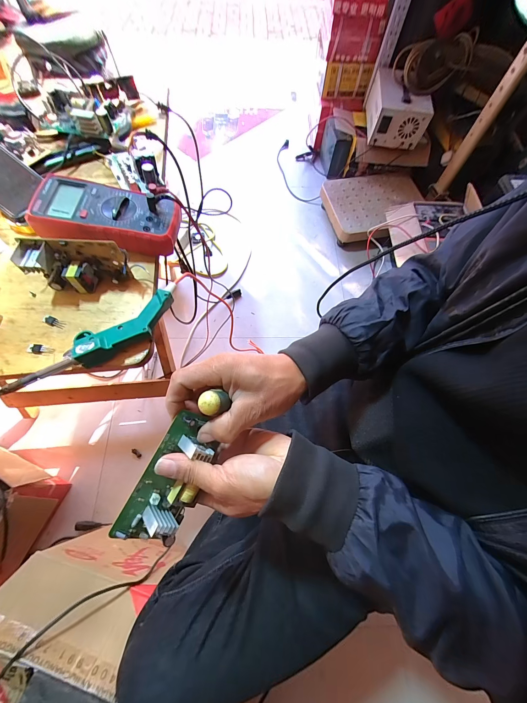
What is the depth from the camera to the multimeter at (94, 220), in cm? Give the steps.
Edges: (30, 203), (178, 230)
Physical size across the view ≈ 20.9 cm
Size in pixels = √((178 − 30)² + (230 − 203)²) = 150 px
Focal length ≈ 270 px
Distance from the camera = focal length × physical size / size in pixels = 270 × 20.9 / 150 = 37.6 cm
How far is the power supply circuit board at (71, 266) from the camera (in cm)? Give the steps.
Edges: (12, 262), (129, 267)
Physical size across the view ≈ 14.7 cm
Size in pixels = √((129 − 12)² + (267 − 262)²) = 117 px
Distance from the camera = focal length × physical size / size in pixels = 270 × 14.7 / 117 = 33.9 cm
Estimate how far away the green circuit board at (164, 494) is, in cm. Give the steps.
Edges: (200, 414), (127, 539)
Physical size across the view ≈ 13.9 cm
Size in pixels = √((200 − 127)² + (539 − 414)²) = 145 px
Distance from the camera = focal length × physical size / size in pixels = 270 × 13.9 / 145 = 25.9 cm
